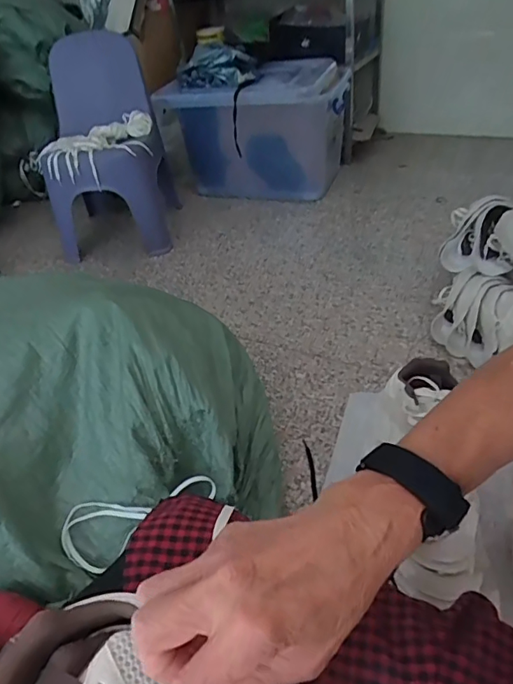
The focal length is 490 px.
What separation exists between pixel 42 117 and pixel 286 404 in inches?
61.57

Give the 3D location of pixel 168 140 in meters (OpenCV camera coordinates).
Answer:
(-0.339, -0.776, 1.885)

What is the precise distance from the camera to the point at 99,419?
767 millimetres

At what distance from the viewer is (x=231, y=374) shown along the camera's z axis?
872mm

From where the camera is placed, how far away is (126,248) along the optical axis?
160.2 cm

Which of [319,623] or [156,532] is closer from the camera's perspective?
[319,623]

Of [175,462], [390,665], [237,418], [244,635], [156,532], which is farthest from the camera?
[237,418]

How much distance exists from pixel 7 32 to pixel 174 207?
82.7 cm

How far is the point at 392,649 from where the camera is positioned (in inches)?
12.82

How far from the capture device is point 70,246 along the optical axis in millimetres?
1532

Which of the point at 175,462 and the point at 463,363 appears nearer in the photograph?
the point at 175,462

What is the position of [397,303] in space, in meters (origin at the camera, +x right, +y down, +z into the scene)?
(0.361, -0.099, 1.253)

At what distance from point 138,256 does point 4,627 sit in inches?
44.07

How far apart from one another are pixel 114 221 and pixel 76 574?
1336 millimetres

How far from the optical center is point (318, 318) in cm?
124.5

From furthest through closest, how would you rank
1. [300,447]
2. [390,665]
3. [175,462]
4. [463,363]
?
[463,363] → [300,447] → [175,462] → [390,665]

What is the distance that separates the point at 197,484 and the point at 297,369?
434 millimetres

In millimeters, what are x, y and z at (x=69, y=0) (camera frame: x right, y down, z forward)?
(-802, -1461, 2094)

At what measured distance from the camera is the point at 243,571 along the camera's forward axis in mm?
240

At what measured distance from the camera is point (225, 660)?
22.3cm

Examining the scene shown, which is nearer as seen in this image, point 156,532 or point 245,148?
point 156,532

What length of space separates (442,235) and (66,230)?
1.154 meters

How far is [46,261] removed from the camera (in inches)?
63.78
